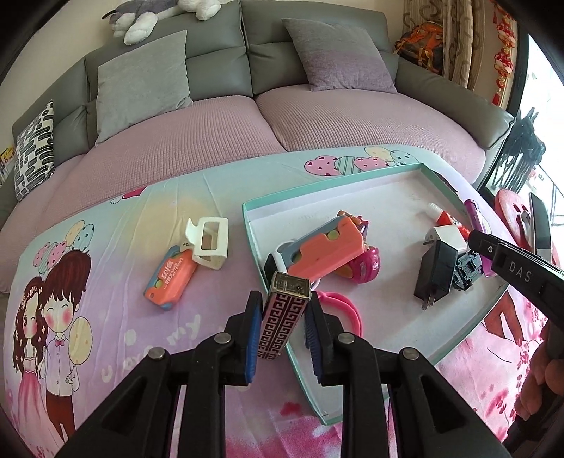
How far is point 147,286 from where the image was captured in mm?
197

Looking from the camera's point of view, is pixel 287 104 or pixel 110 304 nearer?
pixel 110 304

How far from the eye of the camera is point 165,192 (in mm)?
308

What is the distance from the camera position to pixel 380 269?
0.212 meters

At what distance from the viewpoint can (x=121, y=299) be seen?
0.202 meters

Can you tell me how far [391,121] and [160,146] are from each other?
586 mm

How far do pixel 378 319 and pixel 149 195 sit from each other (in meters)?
0.369

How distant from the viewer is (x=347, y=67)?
58.2cm

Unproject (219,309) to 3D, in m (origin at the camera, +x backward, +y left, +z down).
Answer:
(-0.201, 0.061, 0.066)

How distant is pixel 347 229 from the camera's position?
17.6cm

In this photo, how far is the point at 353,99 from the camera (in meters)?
0.548

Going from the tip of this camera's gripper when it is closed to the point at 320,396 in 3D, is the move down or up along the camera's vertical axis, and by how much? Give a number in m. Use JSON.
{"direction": "down", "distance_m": 0.095}

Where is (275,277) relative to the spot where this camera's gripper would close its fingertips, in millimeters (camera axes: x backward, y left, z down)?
(19, 3, -17)

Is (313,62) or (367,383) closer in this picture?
(367,383)

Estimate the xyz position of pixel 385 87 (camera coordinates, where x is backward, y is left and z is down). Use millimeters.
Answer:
(-646, -429, -641)

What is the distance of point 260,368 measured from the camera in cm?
16.7

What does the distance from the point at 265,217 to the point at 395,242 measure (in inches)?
6.28

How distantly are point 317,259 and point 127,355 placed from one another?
0.732 feet

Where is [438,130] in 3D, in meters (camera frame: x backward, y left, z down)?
(-0.473, -0.491, -0.351)

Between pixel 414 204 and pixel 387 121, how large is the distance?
13.36 inches

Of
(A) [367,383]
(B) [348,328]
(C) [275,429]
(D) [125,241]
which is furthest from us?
(D) [125,241]

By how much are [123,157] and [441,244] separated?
2.126 ft

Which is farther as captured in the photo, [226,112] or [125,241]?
[226,112]

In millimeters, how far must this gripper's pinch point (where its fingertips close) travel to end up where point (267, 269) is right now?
64

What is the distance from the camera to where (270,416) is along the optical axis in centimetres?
14.0

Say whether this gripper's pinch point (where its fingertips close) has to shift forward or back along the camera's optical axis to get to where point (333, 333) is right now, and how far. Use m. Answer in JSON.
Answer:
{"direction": "back", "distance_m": 0.049}

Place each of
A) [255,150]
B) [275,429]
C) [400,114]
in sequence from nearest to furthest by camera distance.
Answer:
[275,429] → [255,150] → [400,114]
